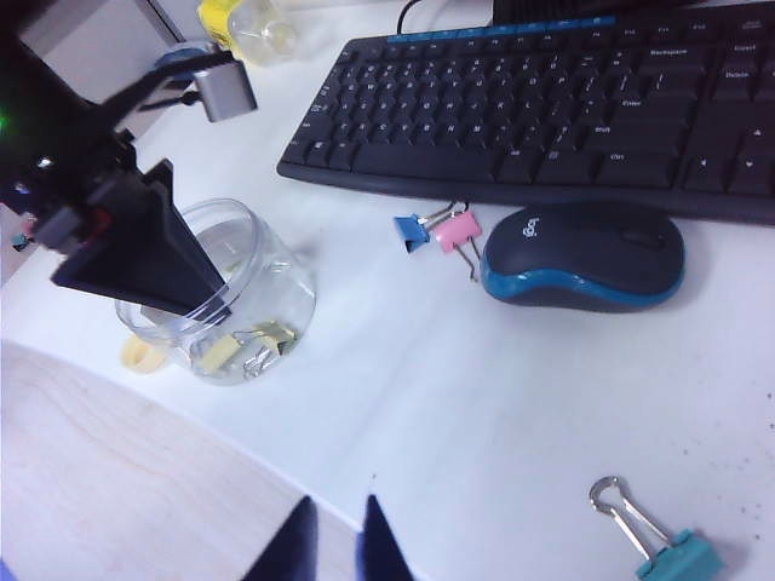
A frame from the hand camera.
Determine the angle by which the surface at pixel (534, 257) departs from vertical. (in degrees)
63
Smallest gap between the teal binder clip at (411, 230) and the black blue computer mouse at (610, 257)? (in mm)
61
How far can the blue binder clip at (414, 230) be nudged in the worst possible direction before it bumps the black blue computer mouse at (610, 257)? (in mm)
61
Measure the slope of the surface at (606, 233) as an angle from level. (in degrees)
17
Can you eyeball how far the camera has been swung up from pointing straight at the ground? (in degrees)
44
